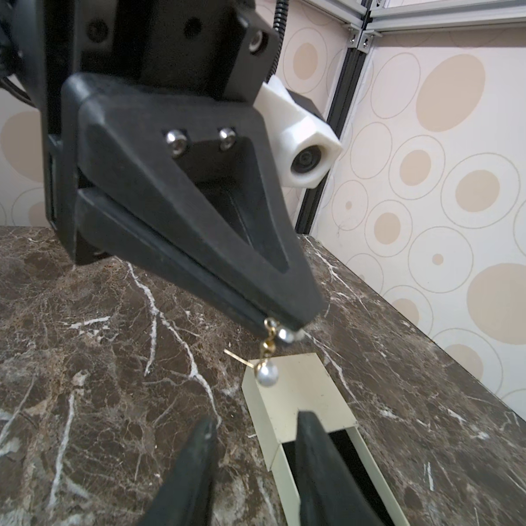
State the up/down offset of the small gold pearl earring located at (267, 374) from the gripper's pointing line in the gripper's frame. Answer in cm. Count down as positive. -1.7
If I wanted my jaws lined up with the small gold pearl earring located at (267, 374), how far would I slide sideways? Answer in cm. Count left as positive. -0.3
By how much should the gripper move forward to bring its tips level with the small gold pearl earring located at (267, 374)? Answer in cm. 0.6
